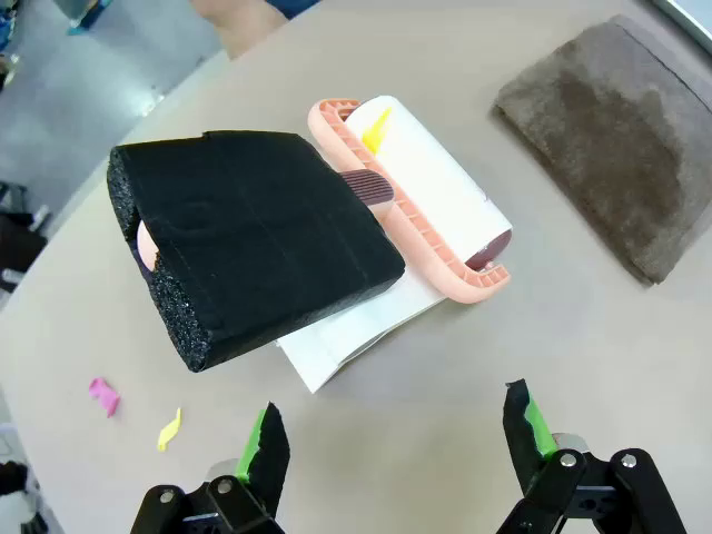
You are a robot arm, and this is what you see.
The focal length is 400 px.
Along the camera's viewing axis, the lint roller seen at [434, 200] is one hundred ninety-one millimetres out.
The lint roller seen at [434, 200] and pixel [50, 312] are three hundred forty-four millimetres apart.
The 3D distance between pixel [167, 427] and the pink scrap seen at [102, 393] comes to seventy-one millimetres.
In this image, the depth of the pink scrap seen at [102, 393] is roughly two hundred seventy-two millimetres.
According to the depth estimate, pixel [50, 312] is two hundred ninety-seven millimetres from the camera.
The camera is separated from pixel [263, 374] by two hundred fifty-one millimetres.
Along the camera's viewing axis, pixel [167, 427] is two hundred fifty-seven millimetres out.
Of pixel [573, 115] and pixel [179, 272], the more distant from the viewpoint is pixel [573, 115].
